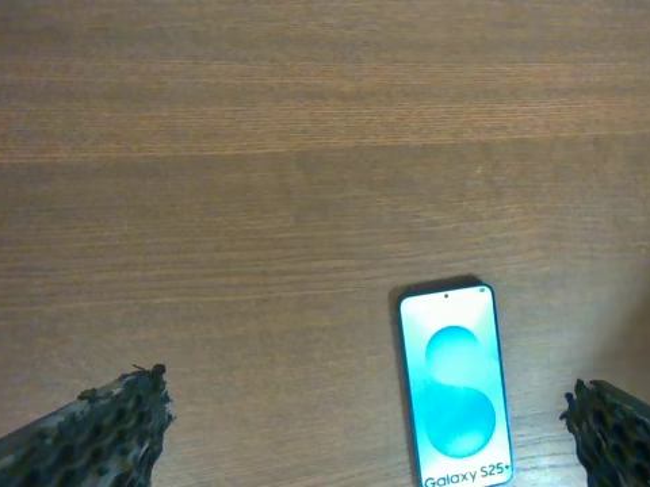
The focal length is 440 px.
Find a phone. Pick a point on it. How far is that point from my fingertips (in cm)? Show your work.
Where the fingertips would meet: pixel (372, 399), depth ≈ 9.5 cm
Phone: pixel (450, 337), depth ≈ 32.9 cm
Ahead = object depth - fingertip depth = 32.9 - 9.5 = 23.4 cm
Right of the fingertips ≈ 5.6 cm
Down from the fingertips ≈ 3.6 cm
Straight-line distance = √(ahead² + right² + down²) = √(23.4² + 5.6² + 3.6²) = 24.3 cm
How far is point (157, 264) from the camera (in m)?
0.303
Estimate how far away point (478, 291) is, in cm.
33.1
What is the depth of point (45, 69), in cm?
29.0
